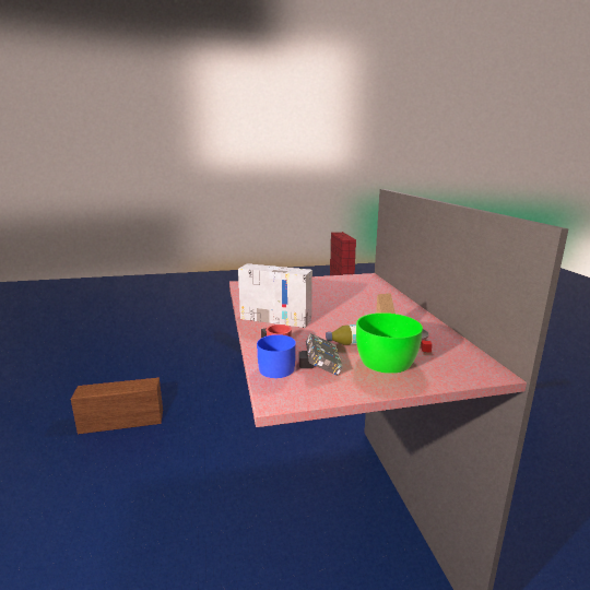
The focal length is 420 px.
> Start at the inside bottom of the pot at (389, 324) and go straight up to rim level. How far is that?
0.112 meters
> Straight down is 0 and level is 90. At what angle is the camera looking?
71 deg
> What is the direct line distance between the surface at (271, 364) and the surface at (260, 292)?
0.399 meters
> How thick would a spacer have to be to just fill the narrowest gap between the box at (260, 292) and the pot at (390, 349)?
0.241 meters
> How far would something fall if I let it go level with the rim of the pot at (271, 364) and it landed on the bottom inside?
0.076 meters
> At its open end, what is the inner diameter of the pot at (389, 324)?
0.172 meters
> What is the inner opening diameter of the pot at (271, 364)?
0.101 meters
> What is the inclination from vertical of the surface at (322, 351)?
63 deg
